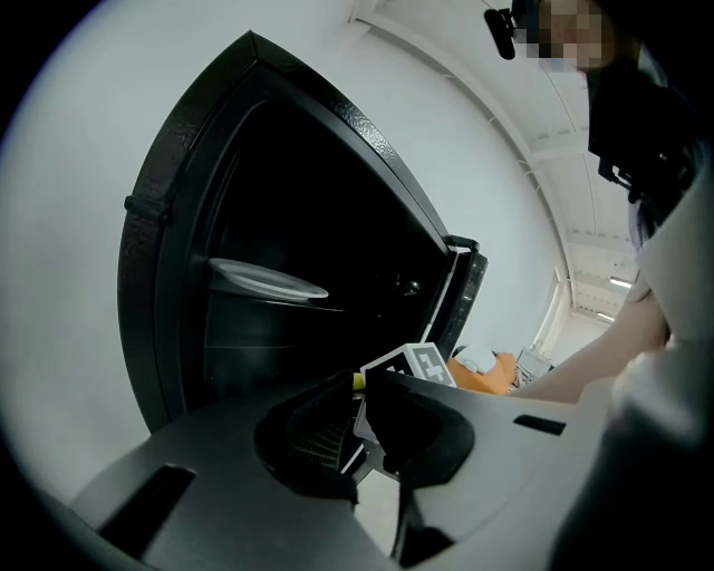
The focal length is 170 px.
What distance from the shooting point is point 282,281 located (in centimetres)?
22.5

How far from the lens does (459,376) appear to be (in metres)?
1.151

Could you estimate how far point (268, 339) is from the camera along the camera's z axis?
0.411 metres

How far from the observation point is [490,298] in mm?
1289

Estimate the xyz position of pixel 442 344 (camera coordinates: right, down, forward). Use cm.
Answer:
(15.4, 10.3, 27.6)

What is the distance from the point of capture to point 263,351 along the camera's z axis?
0.406 m

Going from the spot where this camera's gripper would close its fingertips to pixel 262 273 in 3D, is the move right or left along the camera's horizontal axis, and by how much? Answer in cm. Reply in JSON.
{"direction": "left", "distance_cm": 14.9}

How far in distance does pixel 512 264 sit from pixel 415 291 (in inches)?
70.27

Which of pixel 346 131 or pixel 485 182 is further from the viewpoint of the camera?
pixel 485 182

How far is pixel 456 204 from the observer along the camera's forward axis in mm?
962

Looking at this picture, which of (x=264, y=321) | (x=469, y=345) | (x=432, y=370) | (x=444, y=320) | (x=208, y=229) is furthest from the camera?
(x=469, y=345)

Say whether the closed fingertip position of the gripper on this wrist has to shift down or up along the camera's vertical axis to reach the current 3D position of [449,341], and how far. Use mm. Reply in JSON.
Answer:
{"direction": "down", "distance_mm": 47}

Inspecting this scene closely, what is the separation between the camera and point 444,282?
0.282 m

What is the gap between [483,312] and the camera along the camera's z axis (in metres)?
1.300

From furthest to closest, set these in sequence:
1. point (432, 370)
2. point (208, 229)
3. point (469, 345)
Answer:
1. point (469, 345)
2. point (432, 370)
3. point (208, 229)

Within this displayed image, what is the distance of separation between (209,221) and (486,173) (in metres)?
1.697

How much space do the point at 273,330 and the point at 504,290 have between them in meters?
1.932

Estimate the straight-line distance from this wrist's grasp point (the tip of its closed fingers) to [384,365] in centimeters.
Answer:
7.0

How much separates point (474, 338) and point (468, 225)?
1.012 metres

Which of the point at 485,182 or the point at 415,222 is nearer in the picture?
the point at 415,222

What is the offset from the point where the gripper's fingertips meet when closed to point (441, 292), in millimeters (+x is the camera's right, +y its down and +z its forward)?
(144, -43, 175)

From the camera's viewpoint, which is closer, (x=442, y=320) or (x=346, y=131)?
(x=346, y=131)

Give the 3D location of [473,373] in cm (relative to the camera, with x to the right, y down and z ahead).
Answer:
(92.7, 68.5, 109.5)

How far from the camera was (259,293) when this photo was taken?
0.572 feet

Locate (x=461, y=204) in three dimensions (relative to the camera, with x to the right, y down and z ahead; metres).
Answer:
(0.711, -0.562, 0.972)

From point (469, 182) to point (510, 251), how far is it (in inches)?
32.95

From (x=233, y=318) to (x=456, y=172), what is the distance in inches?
55.42
